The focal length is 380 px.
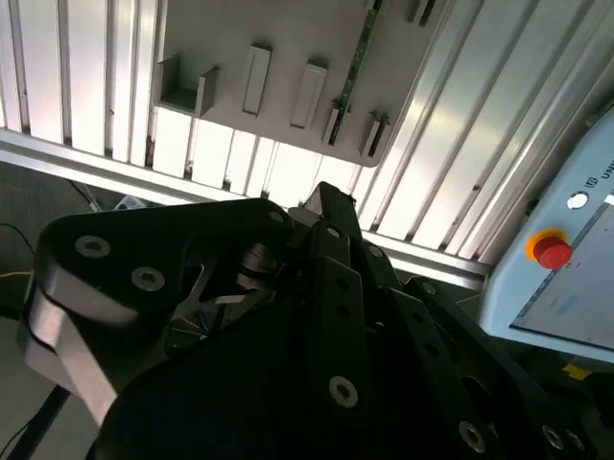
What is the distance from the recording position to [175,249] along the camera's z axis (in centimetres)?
8.5

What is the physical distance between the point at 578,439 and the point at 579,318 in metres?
0.407

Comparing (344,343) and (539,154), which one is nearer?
(344,343)

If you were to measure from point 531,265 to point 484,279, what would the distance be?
6.9cm

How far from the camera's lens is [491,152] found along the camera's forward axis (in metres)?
0.356

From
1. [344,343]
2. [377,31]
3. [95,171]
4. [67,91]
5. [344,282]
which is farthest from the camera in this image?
[95,171]

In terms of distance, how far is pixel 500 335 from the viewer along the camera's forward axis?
42.1 cm

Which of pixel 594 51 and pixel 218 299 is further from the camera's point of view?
pixel 594 51

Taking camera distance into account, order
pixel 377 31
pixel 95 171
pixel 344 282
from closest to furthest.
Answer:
1. pixel 344 282
2. pixel 377 31
3. pixel 95 171

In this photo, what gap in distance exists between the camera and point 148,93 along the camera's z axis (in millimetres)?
341

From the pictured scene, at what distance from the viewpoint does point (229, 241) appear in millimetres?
102

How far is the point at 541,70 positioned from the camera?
31.6cm

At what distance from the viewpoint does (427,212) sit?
1.287ft

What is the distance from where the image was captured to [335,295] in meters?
0.091

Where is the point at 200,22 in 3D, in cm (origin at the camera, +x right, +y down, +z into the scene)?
(-8.5, -16.4, 30.2)

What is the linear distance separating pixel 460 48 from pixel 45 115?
37.8 cm

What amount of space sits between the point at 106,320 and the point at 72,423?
1757 millimetres

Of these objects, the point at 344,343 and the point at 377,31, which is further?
the point at 377,31

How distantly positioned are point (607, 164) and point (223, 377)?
1.223 feet

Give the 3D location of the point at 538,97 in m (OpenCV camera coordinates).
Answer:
(0.202, -0.113, 0.326)

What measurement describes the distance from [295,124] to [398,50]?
103 mm

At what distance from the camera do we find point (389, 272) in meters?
0.125

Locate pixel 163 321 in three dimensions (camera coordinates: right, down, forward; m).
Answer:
(-0.027, 0.018, 0.073)
